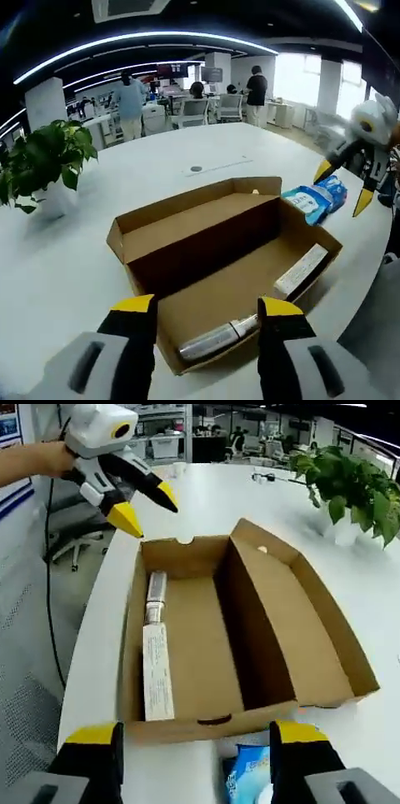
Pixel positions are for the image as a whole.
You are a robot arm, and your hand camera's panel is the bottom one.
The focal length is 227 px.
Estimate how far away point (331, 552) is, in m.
0.516
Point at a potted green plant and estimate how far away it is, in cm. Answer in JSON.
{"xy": [351, 485], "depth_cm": 38.1}
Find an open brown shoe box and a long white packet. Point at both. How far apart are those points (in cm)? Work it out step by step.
Open brown shoe box: at (312, 655), depth ≈ 24.3 cm
Long white packet: at (156, 669), depth ≈ 22.7 cm
Gap across the image ≈ 17.9 cm
Depth gap = 24.3 - 22.7 = 1.6 cm
Straight-line distance = √(gap across the image² + depth gap²) = √(17.9² + 1.6²) = 18.0 cm
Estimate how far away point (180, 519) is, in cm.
61.4
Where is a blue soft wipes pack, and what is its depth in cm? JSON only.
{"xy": [257, 802], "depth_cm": 16.0}
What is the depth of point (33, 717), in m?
0.241
